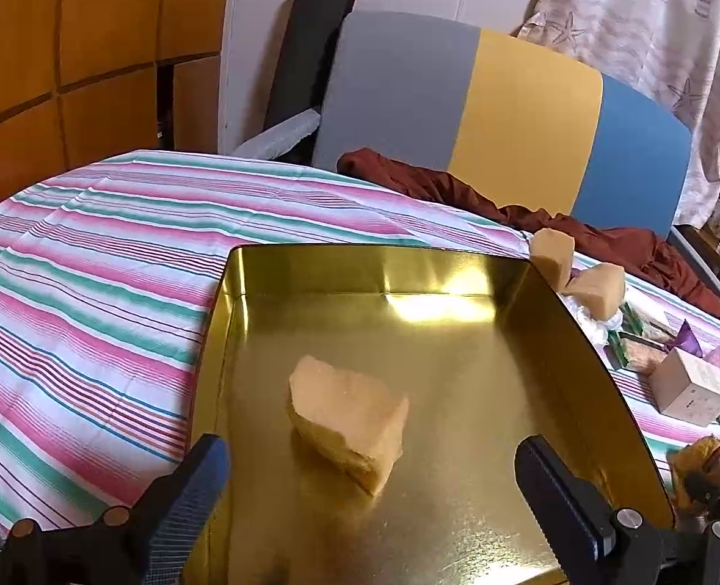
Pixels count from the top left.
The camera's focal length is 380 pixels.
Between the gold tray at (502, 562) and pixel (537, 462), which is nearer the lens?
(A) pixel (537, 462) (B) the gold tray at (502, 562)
(A) pixel (537, 462)
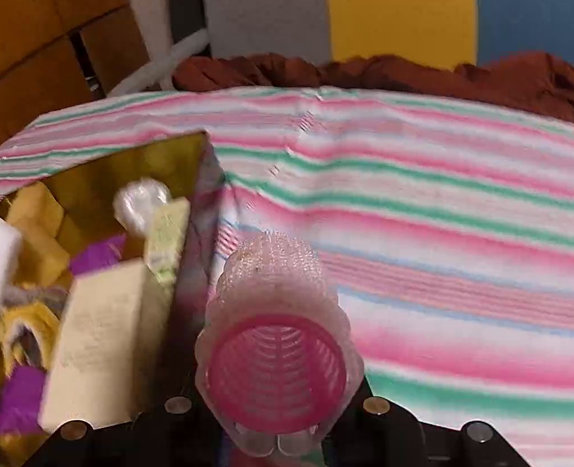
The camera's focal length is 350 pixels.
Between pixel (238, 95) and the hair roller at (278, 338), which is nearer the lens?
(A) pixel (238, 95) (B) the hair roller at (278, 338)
(B) the hair roller at (278, 338)
